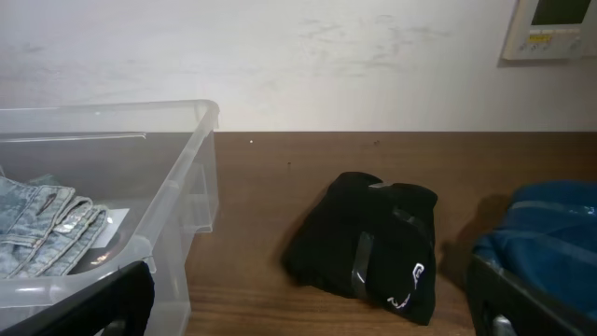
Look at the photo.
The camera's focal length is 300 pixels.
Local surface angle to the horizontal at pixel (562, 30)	88 degrees
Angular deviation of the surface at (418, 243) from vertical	68 degrees
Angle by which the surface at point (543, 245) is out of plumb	88 degrees
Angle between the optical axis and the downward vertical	60 degrees
